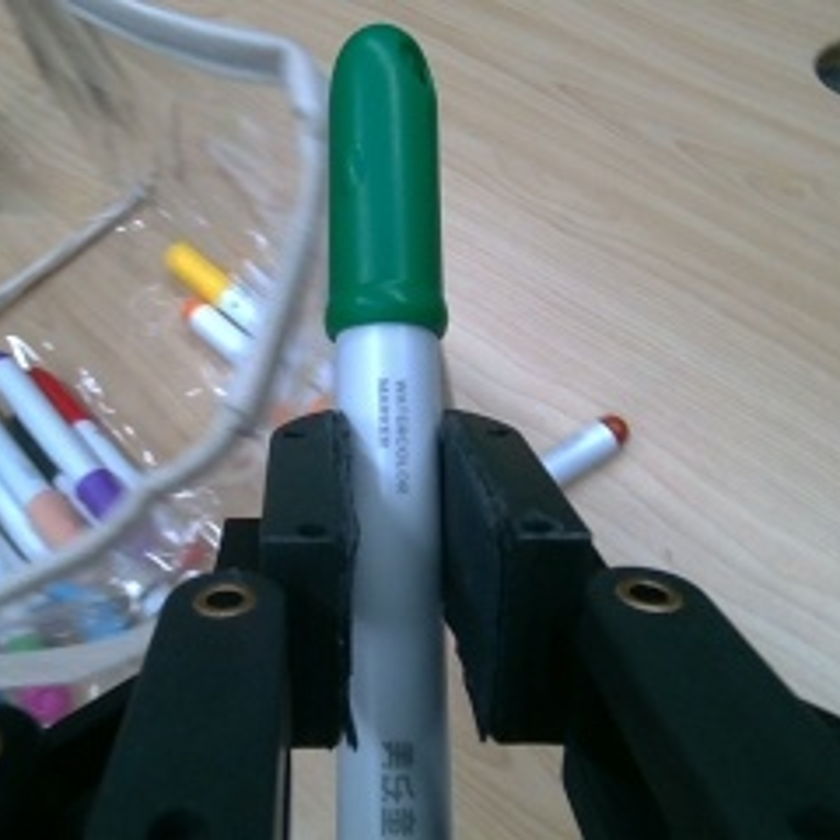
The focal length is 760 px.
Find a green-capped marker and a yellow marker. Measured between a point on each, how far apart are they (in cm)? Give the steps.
Green-capped marker: pixel (383, 103), depth ≈ 11.8 cm
Yellow marker: pixel (187, 264), depth ≈ 37.9 cm
Difference across the image ≈ 8.2 cm
Depth difference = 37.9 − 11.8 = 26.1 cm
Total distance = √(difference across the image² + depth difference²) = √(8.2² + 26.1²) = 27.4 cm
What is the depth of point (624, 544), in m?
0.301
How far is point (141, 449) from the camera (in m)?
0.351
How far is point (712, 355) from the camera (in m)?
0.333
